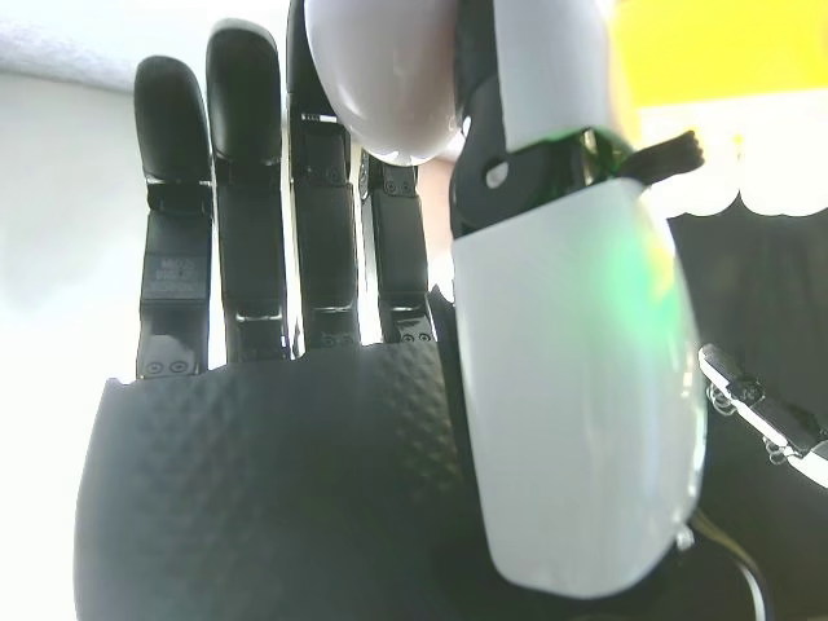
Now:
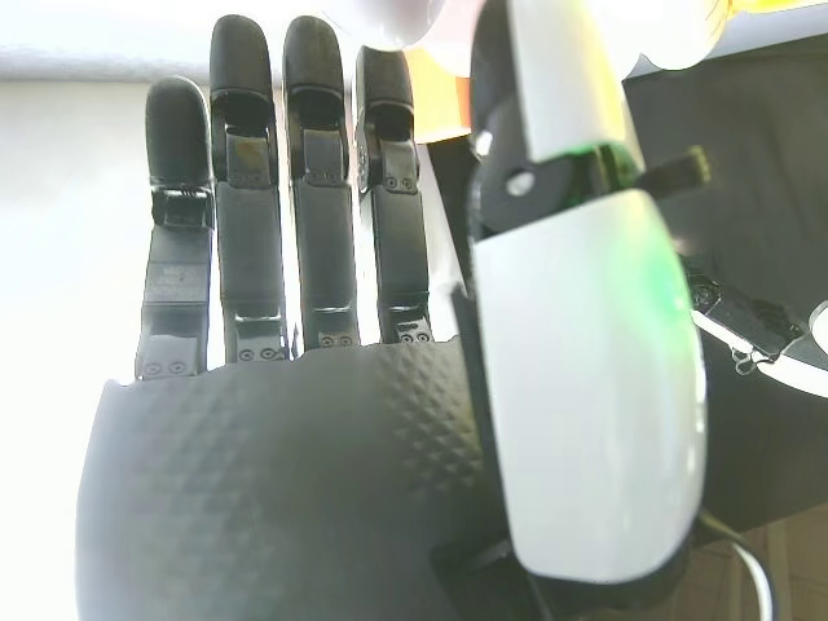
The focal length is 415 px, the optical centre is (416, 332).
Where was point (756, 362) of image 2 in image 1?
[786, 456]
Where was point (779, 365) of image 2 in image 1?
[806, 460]
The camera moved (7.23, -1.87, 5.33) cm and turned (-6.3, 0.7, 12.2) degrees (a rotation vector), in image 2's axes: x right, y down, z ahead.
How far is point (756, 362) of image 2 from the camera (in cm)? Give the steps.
Same point in image 1: (786, 456)
Lens distortion: too large to triangulate
Depth ≈ 24.5 cm
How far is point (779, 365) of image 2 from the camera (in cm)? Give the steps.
Same point in image 1: (806, 460)
Lens distortion: too large to triangulate
Depth ≈ 23.7 cm
